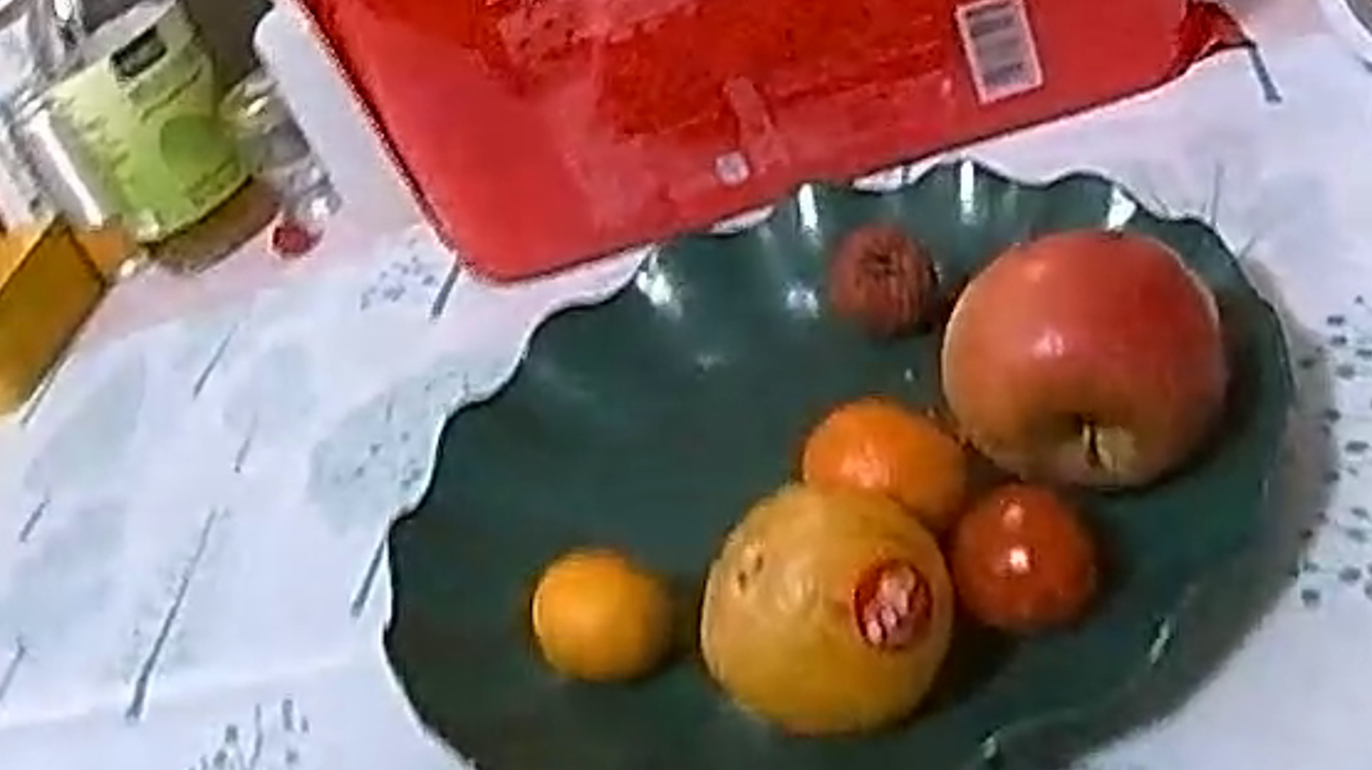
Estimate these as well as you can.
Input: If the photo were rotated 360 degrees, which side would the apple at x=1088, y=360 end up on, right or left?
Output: right
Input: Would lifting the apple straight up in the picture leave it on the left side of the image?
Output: no
